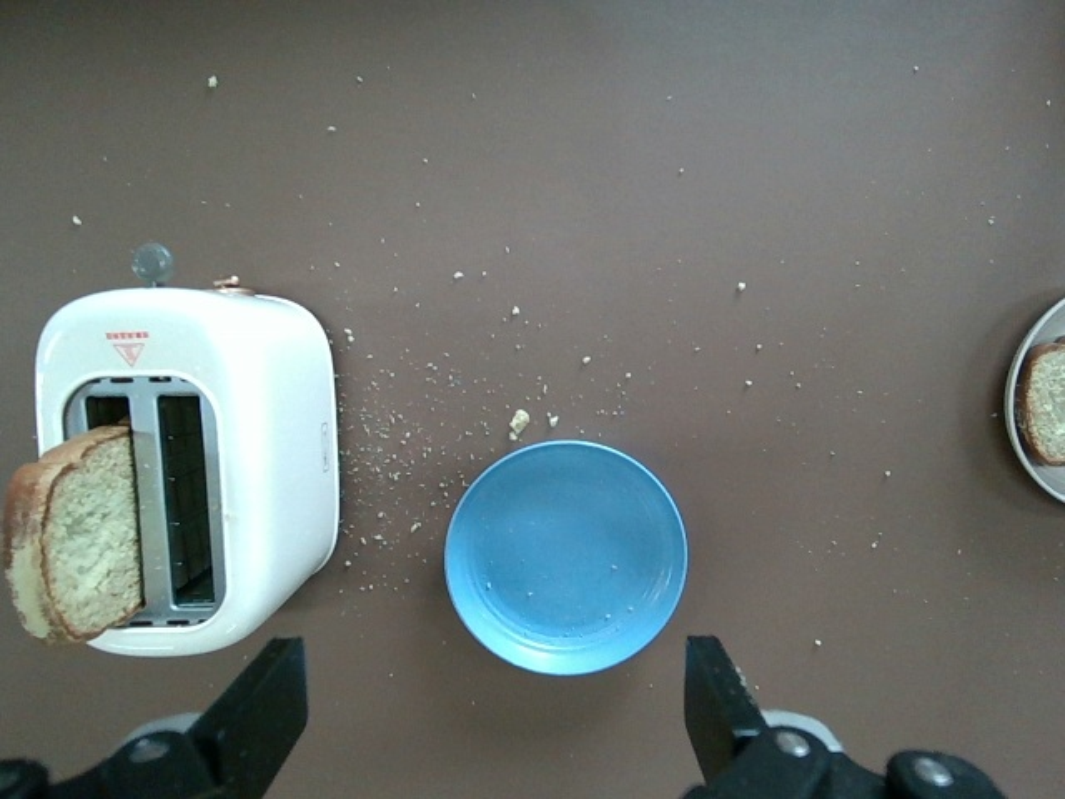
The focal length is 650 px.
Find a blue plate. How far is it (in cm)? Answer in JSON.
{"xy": [568, 545], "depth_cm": 54.1}
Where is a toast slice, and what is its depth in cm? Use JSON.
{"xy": [1040, 387], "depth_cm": 52.2}
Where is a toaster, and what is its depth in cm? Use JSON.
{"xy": [217, 373], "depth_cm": 36.5}
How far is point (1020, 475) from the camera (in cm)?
54.9
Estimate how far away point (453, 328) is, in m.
0.525
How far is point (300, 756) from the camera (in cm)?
56.2
